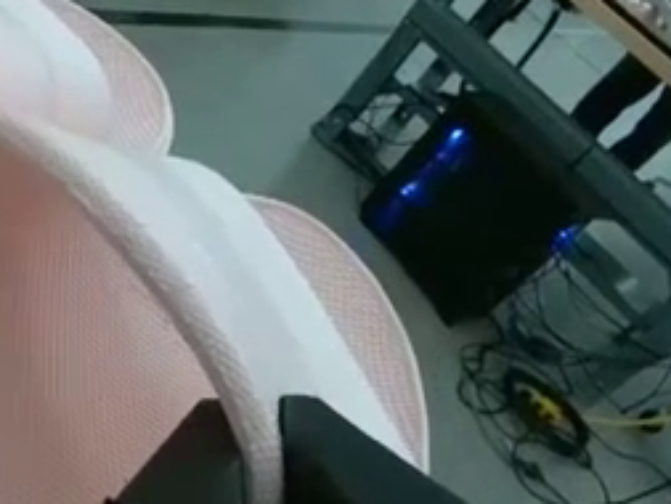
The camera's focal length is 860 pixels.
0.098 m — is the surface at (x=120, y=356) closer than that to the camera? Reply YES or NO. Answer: NO
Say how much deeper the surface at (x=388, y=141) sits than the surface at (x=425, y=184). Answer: roughly 0.40 m
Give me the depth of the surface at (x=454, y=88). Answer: roughly 2.89 m
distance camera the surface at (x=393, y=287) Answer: roughly 2.51 m
